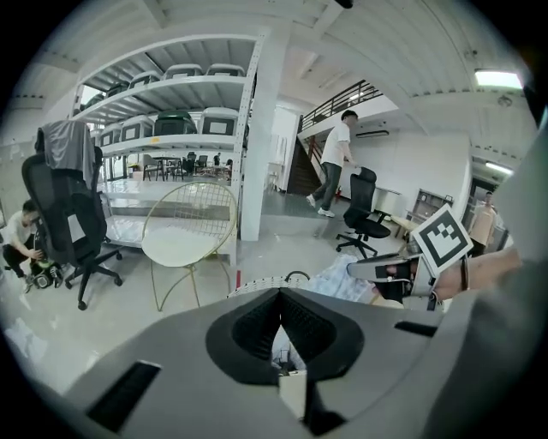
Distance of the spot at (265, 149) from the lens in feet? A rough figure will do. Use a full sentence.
The spot at (265, 149) is at a depth of 4 ft.
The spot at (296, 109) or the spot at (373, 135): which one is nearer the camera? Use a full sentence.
Looking at the spot at (296, 109) and the spot at (373, 135), the camera sits closer to the spot at (373, 135).
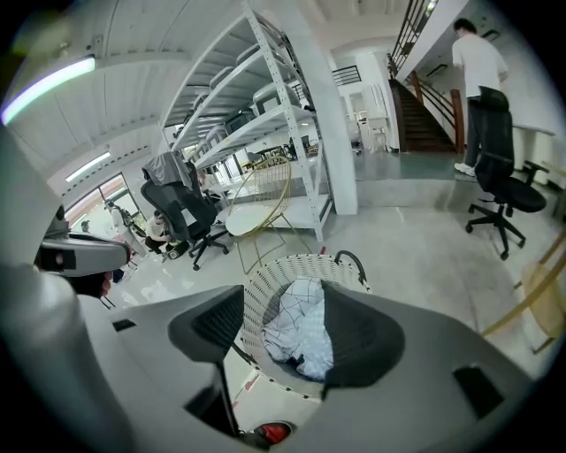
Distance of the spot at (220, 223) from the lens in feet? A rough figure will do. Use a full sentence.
The spot at (220, 223) is at a depth of 5 ft.
